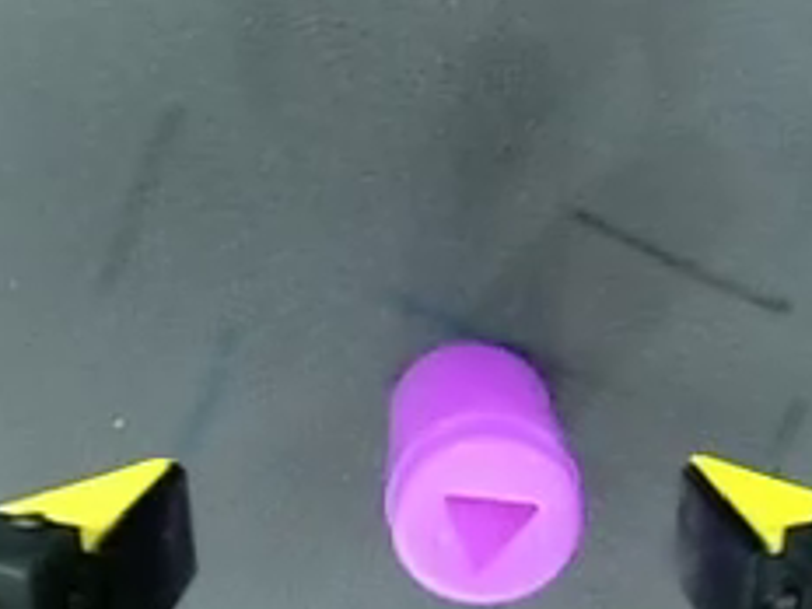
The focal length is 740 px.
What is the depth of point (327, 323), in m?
0.16
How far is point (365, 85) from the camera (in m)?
0.16
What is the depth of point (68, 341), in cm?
15.8
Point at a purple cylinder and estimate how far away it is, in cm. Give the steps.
Pixel: (481, 481)
Endpoints: (390, 474), (575, 474)
Span in pixels = 575 - 390 = 185 px
Real span ~ 2.8 cm
Depth = focal length * real span / span in pixels = 740 * 2.8 / 185 = 11.2 cm
